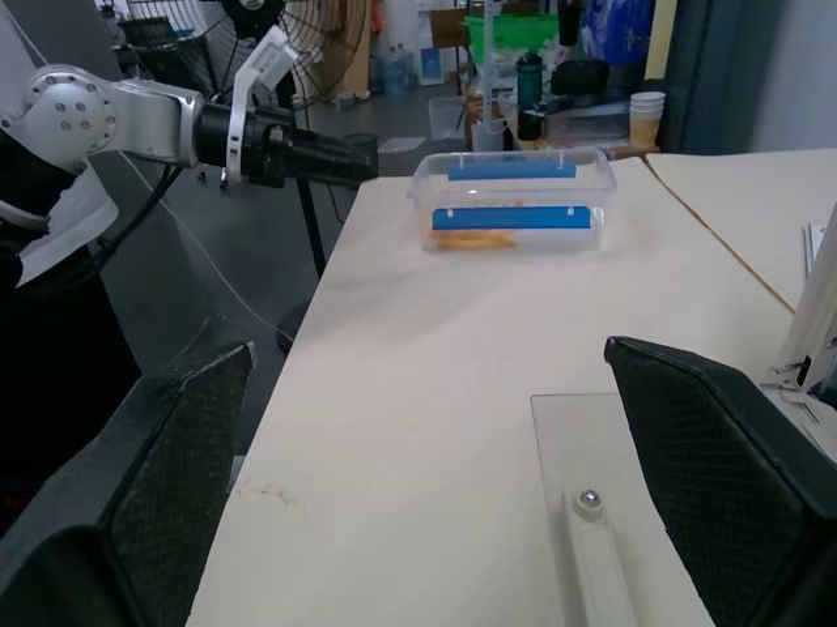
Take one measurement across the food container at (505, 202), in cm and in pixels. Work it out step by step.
Physical span ≈ 17.8 cm
Edges: (415, 206), (611, 198)
Span in the image = √((611 - 415)² + (206 - 198)²) = 196 px
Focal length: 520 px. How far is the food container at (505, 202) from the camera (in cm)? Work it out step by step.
Depth = focal length × physical span / span in the image = 520 × 17.8 / 196 = 47.2 cm
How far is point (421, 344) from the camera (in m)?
0.399
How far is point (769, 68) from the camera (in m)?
0.903
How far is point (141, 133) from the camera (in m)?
0.365
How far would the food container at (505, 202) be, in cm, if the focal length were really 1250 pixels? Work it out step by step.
Depth = focal length × physical span / span in the image = 1250 × 17.8 / 196 = 113.5 cm
